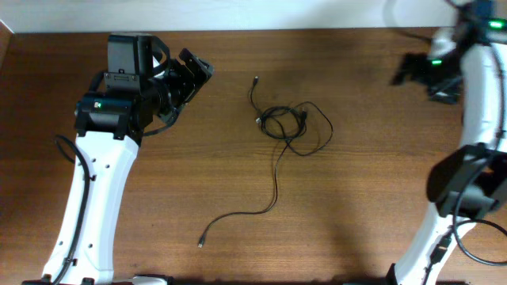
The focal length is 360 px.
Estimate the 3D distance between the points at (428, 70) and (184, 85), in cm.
49.1
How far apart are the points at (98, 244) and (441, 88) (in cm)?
68.8
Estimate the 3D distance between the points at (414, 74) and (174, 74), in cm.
47.9
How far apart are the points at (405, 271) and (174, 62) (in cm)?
55.6
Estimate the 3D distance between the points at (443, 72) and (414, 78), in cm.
5.5
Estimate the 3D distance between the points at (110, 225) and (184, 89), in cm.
26.4
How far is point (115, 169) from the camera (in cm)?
43.9
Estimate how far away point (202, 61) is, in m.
0.664
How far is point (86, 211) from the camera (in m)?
0.417
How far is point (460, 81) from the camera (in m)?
0.747
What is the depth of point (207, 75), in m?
0.610
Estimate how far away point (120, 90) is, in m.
0.507
